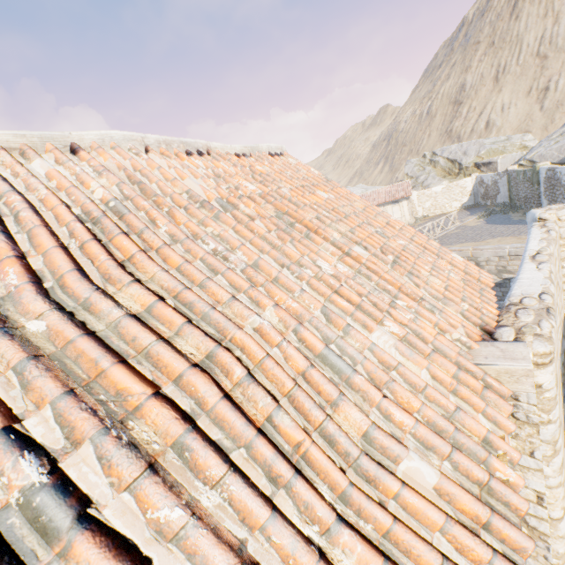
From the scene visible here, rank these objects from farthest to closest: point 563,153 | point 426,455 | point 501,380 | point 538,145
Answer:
1. point 538,145
2. point 563,153
3. point 501,380
4. point 426,455

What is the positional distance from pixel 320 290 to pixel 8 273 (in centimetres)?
193

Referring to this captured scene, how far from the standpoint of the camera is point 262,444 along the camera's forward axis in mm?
1229

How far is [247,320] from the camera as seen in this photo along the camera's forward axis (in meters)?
1.80

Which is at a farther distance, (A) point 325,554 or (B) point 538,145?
(B) point 538,145

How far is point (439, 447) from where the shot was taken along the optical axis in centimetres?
159

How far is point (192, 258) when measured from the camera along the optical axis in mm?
2096

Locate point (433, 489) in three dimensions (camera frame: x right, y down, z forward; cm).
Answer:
(75, 104, 142)

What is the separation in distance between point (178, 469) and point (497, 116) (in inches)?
2541

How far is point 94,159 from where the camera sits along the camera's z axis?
2527mm

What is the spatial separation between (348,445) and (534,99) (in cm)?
6419

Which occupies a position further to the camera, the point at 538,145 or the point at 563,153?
the point at 538,145

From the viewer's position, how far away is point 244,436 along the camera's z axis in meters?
1.24

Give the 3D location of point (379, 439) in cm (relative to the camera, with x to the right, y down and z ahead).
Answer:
(51, 82, 148)

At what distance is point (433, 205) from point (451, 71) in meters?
57.0

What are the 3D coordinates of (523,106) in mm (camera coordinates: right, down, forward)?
(37974, -27801, 44594)

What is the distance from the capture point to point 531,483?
3018 millimetres

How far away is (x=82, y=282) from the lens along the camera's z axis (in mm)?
1511

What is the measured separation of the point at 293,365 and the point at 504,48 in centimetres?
7964

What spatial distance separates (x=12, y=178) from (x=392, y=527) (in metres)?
3.09

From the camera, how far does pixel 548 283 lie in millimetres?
3793

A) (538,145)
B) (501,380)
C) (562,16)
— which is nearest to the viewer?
(501,380)

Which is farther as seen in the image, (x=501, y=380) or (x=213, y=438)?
(x=501, y=380)
